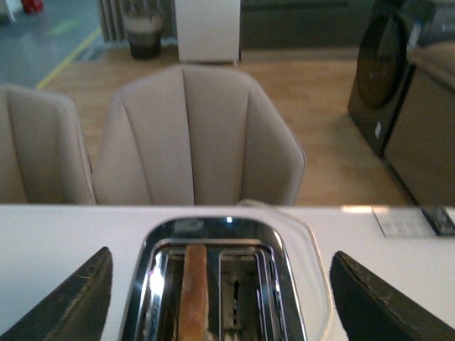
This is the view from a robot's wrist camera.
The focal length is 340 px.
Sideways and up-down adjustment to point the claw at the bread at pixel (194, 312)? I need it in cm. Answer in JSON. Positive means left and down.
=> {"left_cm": 0.8, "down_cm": 14.2}
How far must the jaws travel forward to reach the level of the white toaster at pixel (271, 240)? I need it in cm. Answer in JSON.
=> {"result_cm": 19.5}
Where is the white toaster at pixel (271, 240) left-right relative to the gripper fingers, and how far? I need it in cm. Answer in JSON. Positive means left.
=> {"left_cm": -7.2}
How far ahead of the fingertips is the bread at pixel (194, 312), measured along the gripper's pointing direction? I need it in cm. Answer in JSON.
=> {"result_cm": 9.7}
